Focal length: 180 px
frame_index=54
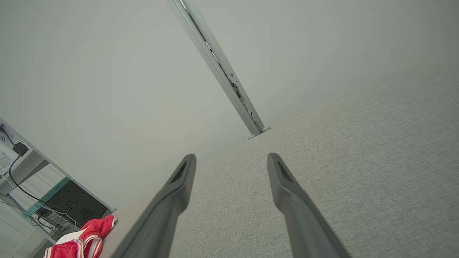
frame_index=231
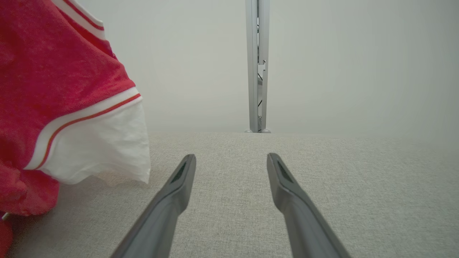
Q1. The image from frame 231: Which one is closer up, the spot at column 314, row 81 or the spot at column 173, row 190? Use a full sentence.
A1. Measured from the camera, the closer of the spot at column 314, row 81 and the spot at column 173, row 190 is the spot at column 173, row 190.

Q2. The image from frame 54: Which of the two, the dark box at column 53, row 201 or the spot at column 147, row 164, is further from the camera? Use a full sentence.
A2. Of the dark box at column 53, row 201 and the spot at column 147, row 164, the camera is farther from the dark box at column 53, row 201.

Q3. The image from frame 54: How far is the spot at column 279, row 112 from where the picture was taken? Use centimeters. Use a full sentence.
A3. The depth at the spot at column 279, row 112 is 74.0 centimetres.

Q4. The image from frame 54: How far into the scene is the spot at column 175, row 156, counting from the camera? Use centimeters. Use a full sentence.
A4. The distance from the camera to the spot at column 175, row 156 is 86.1 centimetres.

